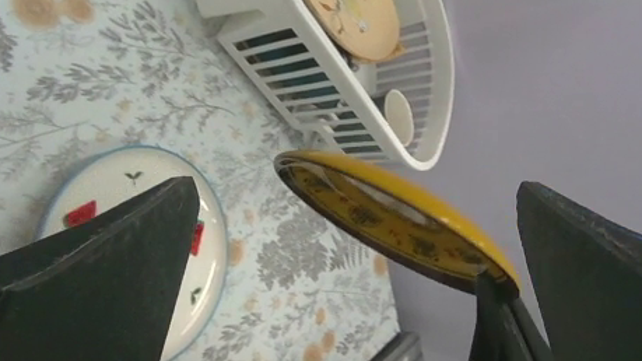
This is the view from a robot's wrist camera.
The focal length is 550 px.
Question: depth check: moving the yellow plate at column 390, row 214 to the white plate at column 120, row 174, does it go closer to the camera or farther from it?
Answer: farther

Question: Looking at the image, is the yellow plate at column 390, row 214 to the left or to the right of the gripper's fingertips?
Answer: right

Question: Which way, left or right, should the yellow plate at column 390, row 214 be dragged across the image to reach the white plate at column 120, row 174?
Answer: left

